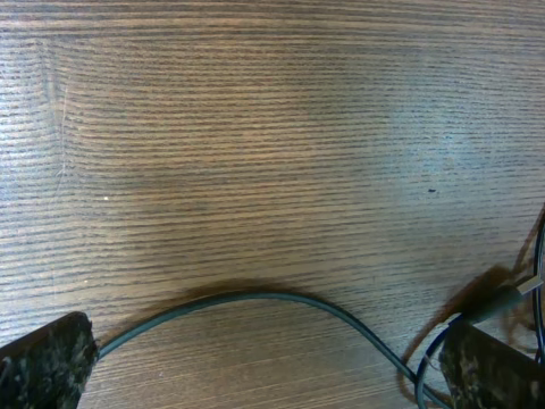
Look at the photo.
For this image, determine the depth of the spot at <302, 282>. About 0.163 m
Along the viewing direction, how far away is the spot at <237, 273>? About 0.153 m
For this image, is the camera closer to the spot at <168, 143> or not, when compared with the spot at <511, 365>? Reply YES or NO. NO
which of the spot at <287, 298> and the spot at <130, 124> does the camera see from farther away The spot at <287, 298>
How far does the camera sit from the spot at <336, 151>? About 0.150 m
